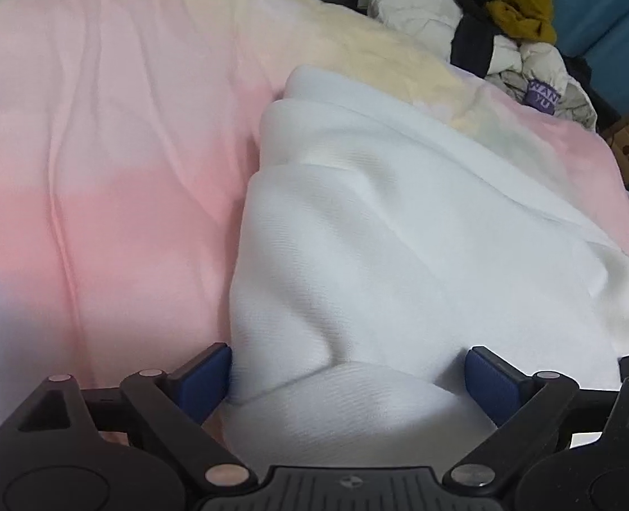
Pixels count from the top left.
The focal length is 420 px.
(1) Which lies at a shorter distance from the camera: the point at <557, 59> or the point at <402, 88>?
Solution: point at <402, 88>
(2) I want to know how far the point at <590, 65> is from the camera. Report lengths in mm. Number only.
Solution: 1375
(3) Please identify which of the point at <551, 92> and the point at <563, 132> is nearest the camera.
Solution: point at <563, 132>
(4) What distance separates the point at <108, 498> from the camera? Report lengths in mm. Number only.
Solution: 53
